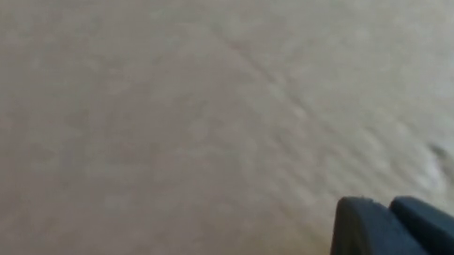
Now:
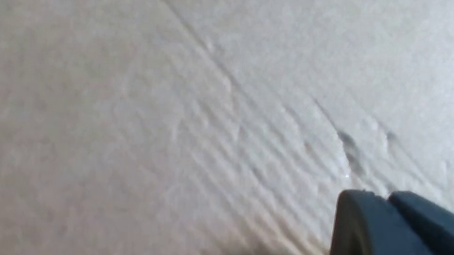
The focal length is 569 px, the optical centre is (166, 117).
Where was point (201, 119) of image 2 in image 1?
[275, 150]
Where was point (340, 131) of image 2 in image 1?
[430, 144]
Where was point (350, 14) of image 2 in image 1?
[437, 25]
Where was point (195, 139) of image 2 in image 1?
[269, 169]
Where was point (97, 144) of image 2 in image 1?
[176, 184]
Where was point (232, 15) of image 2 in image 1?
[304, 49]
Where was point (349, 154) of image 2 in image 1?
[443, 166]
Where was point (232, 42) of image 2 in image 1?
[304, 74]
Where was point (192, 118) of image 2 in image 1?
[266, 150]
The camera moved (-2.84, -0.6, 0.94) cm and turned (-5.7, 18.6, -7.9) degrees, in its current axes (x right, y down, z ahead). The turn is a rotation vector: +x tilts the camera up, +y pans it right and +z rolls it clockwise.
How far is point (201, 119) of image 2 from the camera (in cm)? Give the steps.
Match in image 1: (275, 150)
Lens distortion: small
Without the rotation = (275, 150) rotated by (5.7, -18.6, 7.9) degrees = (87, 95)
Parallax in x = 87 - 201 = -114 px
Pixels from centre = 87 - 166 = -79 px
Depth = (focal length * move right - pixels from centre * move ahead) / parallax = (569 * (-2.84) - (-79) * 0.94) / (-114) = (-1615.96 - (-74.26)) / (-114) = -1541.7 / (-114) = 13.5 cm
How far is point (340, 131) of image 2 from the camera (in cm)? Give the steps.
Match in image 1: (430, 144)
Lens distortion: small
Without the rotation = (430, 144) rotated by (5.7, -18.6, 7.9) degrees = (227, 108)
Parallax in x = 227 - 340 = -113 px
Pixels from centre = 227 - 166 = 61 px
Depth = (focal length * move right - pixels from centre * move ahead) / parallax = (569 * (-2.84) - 61 * 0.94) / (-113) = (-1615.96 - 57.34) / (-113) = -1673.3 / (-113) = 14.8 cm
